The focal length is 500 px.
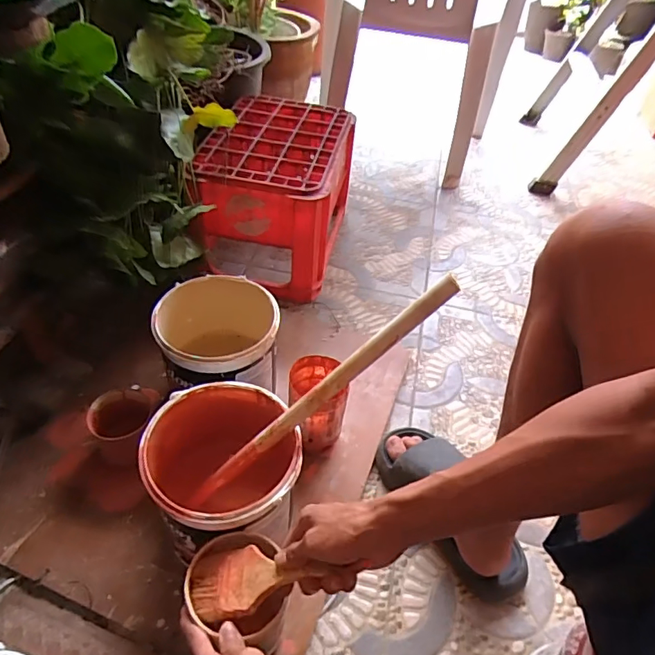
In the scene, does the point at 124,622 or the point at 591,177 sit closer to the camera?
the point at 124,622

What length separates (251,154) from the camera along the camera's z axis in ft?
3.04

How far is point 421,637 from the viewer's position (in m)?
0.62

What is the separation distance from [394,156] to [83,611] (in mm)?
1458

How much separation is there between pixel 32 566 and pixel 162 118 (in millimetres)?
638

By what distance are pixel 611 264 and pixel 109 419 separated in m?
0.64

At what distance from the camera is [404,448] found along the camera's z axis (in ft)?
2.49

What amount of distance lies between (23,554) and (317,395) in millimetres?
447

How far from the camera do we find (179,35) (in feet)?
2.44

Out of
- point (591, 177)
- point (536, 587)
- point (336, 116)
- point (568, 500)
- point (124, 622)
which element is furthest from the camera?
point (591, 177)

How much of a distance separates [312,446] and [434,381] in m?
0.28

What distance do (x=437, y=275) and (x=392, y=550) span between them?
79.0 centimetres

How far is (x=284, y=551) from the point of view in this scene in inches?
19.00

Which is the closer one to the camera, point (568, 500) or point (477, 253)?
point (568, 500)

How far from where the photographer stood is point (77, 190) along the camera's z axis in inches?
28.46

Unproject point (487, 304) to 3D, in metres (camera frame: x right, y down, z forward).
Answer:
(0.349, -0.049, 1.083)

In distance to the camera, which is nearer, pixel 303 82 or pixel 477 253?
pixel 477 253

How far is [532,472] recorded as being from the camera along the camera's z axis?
0.39 m

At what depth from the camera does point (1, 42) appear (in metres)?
0.59

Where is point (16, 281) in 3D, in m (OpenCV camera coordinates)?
(-0.456, -0.068, 0.727)

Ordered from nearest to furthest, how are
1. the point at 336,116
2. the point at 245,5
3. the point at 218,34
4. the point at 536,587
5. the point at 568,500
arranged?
the point at 568,500 → the point at 536,587 → the point at 218,34 → the point at 336,116 → the point at 245,5

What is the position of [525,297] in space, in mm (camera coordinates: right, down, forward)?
(446, -68, 1114)

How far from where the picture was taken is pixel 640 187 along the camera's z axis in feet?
5.01
